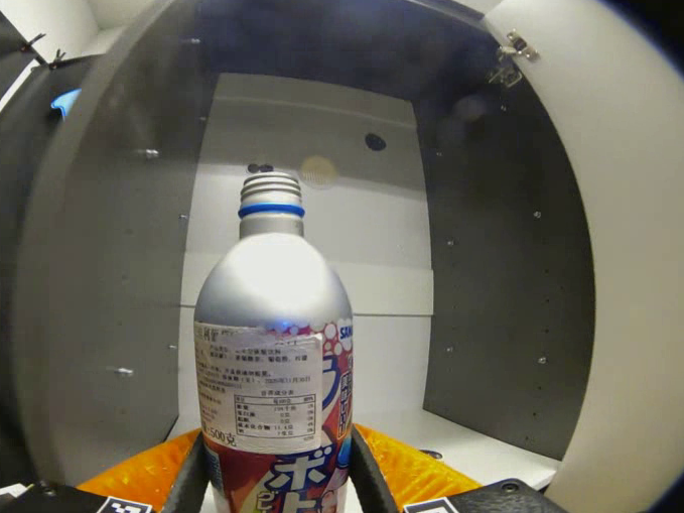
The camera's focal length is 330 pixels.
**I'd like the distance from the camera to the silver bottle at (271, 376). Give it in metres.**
0.084

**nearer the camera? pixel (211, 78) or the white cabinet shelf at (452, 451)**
white cabinet shelf at (452, 451)

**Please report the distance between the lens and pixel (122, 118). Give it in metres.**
0.134

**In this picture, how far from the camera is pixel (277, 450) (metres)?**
0.081

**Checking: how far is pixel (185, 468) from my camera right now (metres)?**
0.081

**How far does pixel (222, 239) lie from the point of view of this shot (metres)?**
0.391

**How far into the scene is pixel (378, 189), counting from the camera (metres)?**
0.488

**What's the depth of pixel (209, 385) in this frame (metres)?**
0.087

